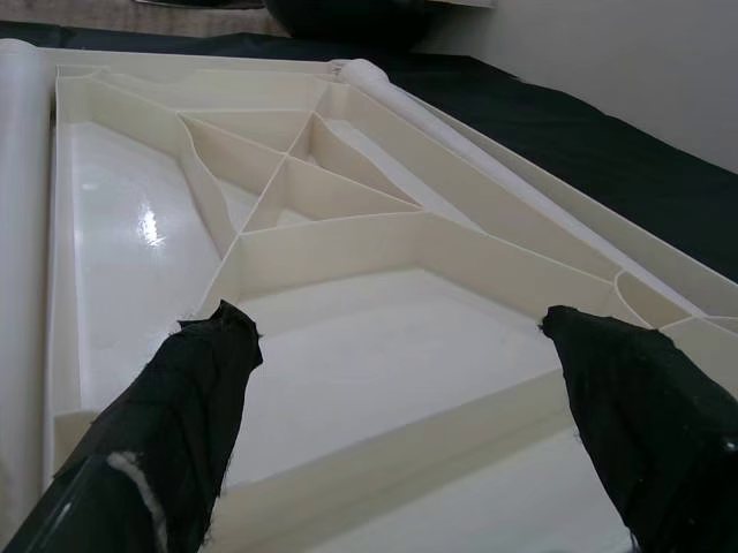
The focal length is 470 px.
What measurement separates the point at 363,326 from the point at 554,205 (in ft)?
0.513

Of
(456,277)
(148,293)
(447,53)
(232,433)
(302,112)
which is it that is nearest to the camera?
(232,433)

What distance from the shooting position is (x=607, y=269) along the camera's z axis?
246mm

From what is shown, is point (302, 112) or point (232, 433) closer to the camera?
point (232, 433)

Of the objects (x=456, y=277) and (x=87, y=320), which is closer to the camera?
(x=87, y=320)

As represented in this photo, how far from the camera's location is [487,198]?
0.317 metres

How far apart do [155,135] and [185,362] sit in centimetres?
29.3

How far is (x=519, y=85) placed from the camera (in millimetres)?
786

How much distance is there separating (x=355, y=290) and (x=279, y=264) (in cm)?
3.8

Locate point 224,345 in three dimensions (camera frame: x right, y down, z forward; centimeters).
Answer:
(-2.7, 1.2, 8.3)

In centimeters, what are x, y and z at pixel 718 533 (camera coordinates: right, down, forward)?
(4.5, 3.4, 6.3)

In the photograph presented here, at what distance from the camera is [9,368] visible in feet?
0.406

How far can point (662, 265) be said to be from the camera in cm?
24.4

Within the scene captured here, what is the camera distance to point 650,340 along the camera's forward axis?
0.255 ft

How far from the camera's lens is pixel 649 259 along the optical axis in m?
0.247

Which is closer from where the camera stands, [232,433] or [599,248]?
[232,433]

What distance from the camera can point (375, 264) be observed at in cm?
23.7

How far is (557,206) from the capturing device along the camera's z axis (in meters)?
0.288

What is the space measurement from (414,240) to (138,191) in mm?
153

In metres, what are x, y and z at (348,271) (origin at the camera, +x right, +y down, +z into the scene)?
(-0.014, -0.003, 0.231)

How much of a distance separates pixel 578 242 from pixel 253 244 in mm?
174

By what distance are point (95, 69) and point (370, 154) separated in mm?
236

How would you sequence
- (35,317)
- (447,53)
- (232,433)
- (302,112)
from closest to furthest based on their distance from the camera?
(232,433)
(35,317)
(302,112)
(447,53)
